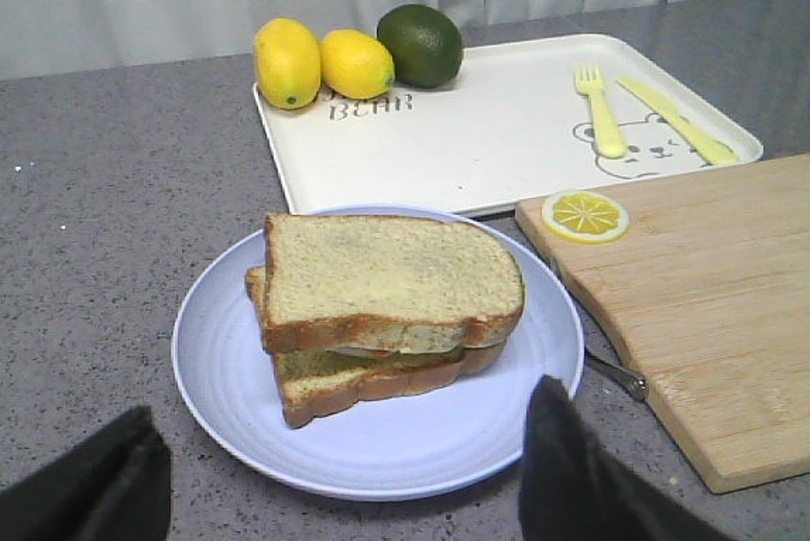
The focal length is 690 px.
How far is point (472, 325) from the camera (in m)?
0.352
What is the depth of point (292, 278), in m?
0.363
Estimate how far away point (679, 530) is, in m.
0.079
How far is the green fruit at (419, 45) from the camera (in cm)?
60.1
